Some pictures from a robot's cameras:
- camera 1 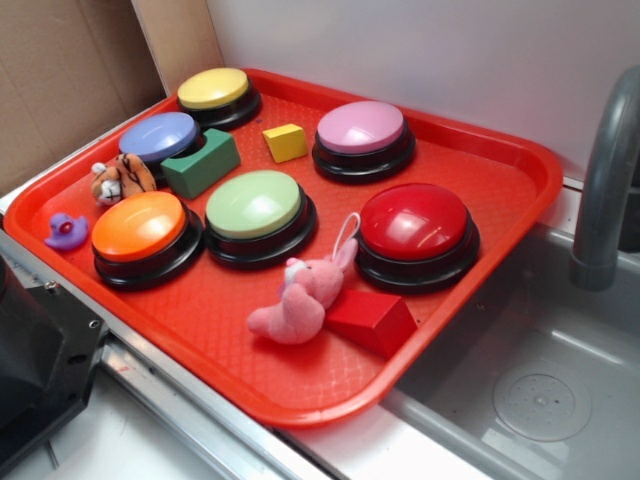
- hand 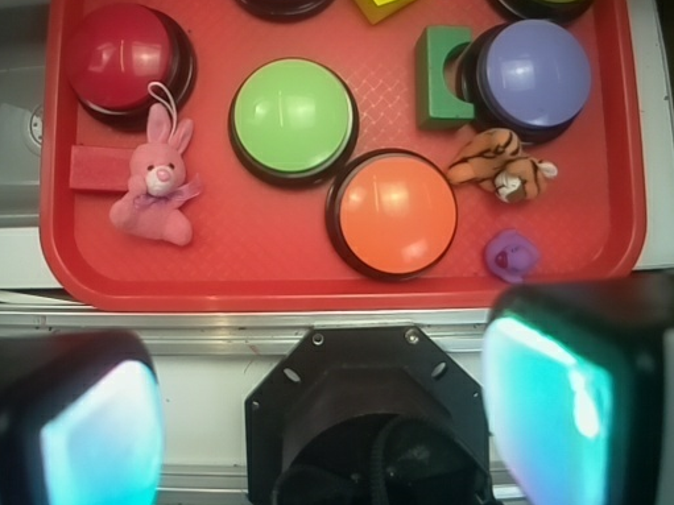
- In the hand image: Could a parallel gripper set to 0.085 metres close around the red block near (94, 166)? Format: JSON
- {"answer": true}
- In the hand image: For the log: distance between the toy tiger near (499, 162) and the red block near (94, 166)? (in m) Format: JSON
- {"answer_m": 0.268}
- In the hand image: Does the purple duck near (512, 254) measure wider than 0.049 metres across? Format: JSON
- {"answer": false}
